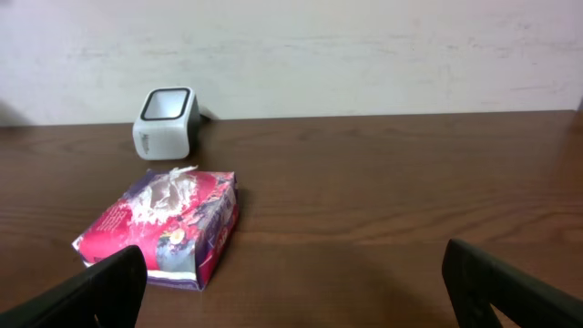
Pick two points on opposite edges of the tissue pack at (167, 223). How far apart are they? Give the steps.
Real span ≈ 12.2 cm
Edge pixels: (103, 213), (228, 233)
Apparent span = √((228 − 103)² + (233 − 213)²) = 127 px
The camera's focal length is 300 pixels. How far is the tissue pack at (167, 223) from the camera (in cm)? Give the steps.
Distance from the camera = focal length × real span ÷ apparent span = 300 × 12.2 ÷ 127 = 28.8 cm
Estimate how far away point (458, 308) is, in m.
0.088
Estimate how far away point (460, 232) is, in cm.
32.4
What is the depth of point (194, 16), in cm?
51.0
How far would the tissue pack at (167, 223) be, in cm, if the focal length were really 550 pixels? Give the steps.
Distance from the camera = focal length × real span ÷ apparent span = 550 × 12.2 ÷ 127 = 52.8 cm
